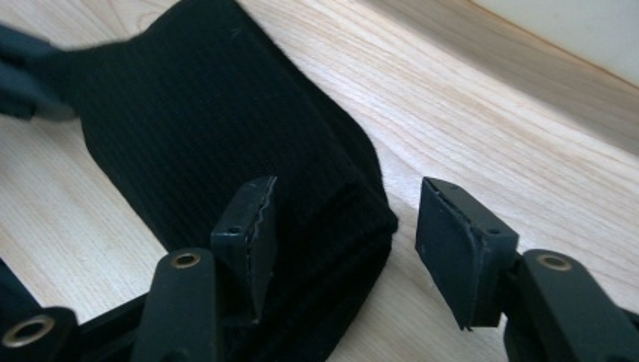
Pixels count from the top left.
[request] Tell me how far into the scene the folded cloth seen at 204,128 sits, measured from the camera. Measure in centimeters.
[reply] It's roughly 12.2 centimeters from the lens.
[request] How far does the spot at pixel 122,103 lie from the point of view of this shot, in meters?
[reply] 0.118 meters.
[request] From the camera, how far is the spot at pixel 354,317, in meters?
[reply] 0.107 meters.
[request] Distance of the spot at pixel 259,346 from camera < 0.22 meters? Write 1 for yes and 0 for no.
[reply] 1
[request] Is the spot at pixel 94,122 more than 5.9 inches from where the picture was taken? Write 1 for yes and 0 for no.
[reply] 0
